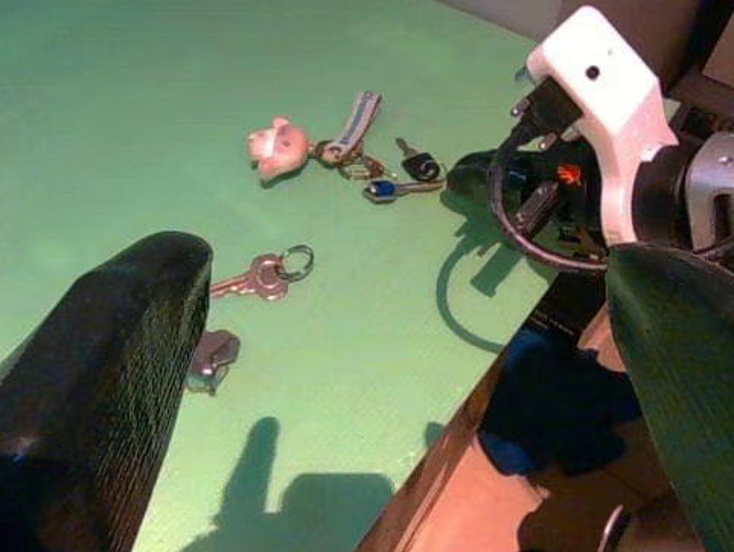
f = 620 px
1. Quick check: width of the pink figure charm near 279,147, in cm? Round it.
4
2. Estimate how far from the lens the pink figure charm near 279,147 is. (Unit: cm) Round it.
38
